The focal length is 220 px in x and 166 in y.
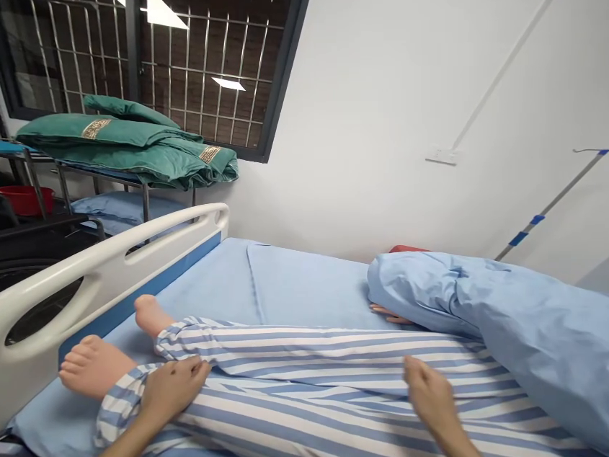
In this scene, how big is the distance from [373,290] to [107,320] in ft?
2.512

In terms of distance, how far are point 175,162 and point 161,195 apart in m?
0.534

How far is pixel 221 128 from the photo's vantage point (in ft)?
6.823

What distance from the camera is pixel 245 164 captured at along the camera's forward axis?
1.467 metres

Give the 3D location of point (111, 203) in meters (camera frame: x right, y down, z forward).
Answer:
(-1.179, -0.201, 1.239)

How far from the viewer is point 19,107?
1.261 m

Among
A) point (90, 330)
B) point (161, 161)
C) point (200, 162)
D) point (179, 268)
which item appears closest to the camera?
point (90, 330)

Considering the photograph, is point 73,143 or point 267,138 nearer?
point 73,143

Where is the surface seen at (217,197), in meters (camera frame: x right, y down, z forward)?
(-0.604, -0.282, 1.479)

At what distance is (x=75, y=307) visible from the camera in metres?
0.356

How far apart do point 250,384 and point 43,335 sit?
1.258ft

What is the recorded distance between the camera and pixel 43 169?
1.426 meters

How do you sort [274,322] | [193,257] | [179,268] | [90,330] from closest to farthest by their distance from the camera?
[90,330] < [274,322] < [179,268] < [193,257]

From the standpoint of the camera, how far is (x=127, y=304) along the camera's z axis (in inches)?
18.51

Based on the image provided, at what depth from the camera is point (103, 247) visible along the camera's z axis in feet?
1.232

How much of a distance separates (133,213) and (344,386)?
1.417 meters

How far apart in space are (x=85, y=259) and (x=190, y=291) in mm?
349

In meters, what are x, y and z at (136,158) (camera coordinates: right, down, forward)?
(-0.733, -0.405, 0.903)

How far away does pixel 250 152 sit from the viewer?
1.395 meters

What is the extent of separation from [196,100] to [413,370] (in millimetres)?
2930

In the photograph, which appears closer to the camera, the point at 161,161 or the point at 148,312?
the point at 148,312

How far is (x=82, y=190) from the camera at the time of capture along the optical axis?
1.616 m

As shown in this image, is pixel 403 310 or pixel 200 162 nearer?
pixel 403 310
